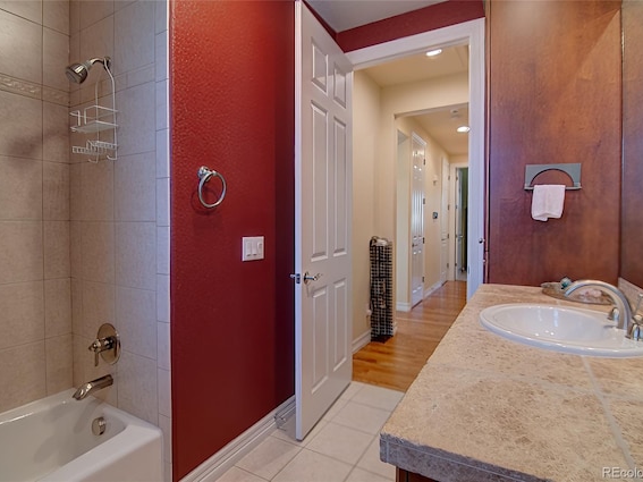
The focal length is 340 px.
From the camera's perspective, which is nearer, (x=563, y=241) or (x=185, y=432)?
(x=185, y=432)

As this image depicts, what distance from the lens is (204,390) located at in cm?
150

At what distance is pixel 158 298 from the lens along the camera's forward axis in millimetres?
1359

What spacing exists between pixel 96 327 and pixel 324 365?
1264mm

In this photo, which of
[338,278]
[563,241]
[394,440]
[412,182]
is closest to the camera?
[394,440]

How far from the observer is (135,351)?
145 cm

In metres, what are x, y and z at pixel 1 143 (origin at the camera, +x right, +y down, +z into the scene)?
(-1.41, -0.43, 1.47)

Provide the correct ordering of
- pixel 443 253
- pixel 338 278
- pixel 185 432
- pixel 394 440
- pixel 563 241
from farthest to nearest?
pixel 443 253 → pixel 338 278 → pixel 563 241 → pixel 185 432 → pixel 394 440

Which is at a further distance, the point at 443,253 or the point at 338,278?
the point at 443,253

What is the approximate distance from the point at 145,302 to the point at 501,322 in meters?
1.38

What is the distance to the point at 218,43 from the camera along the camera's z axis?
1.55 meters

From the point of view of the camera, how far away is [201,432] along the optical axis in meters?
1.49

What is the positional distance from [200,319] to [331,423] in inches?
43.7

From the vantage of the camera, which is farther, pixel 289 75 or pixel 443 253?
pixel 443 253

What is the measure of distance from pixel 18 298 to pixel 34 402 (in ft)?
1.66

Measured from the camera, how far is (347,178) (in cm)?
243

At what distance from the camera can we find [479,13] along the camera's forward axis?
2036 mm

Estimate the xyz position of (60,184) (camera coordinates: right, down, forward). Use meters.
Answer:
(-1.32, -0.29, 1.69)

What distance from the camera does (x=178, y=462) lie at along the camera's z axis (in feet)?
4.56

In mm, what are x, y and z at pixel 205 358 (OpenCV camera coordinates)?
(-515, 524, 1504)

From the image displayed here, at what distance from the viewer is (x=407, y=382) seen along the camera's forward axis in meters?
2.57

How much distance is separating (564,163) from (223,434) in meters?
2.16

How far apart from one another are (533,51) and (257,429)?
249cm
